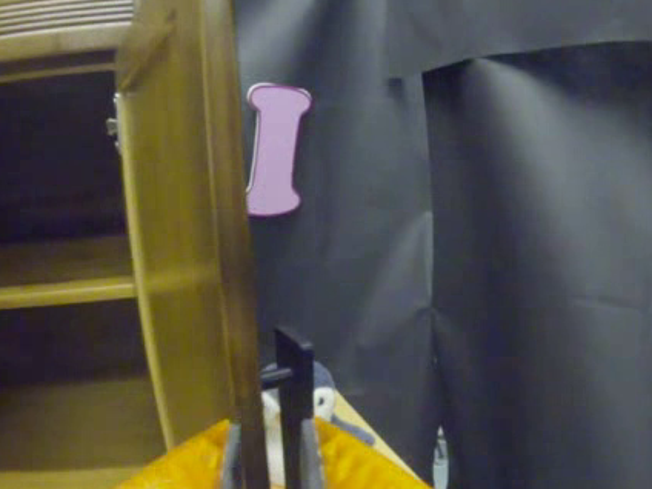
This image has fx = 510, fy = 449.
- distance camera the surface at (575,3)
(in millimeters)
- About 552 mm from the camera.
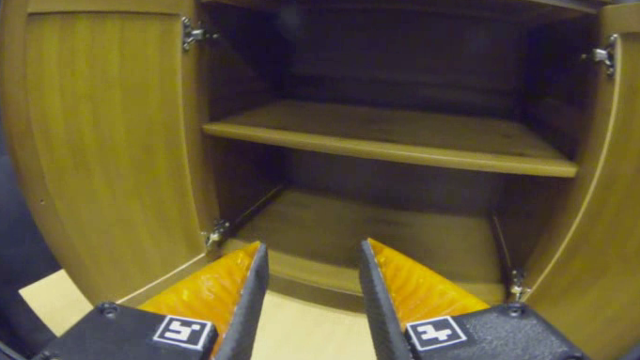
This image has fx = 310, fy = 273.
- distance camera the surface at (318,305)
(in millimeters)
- About 558 mm from the camera.
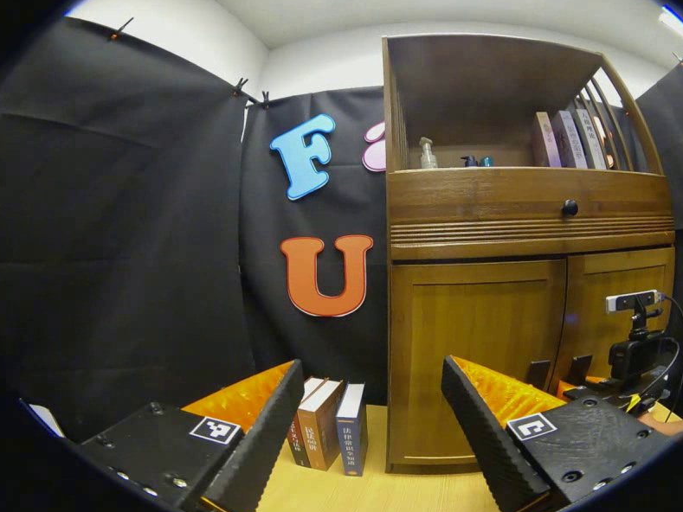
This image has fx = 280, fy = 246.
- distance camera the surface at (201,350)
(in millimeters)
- About 724 mm from the camera.
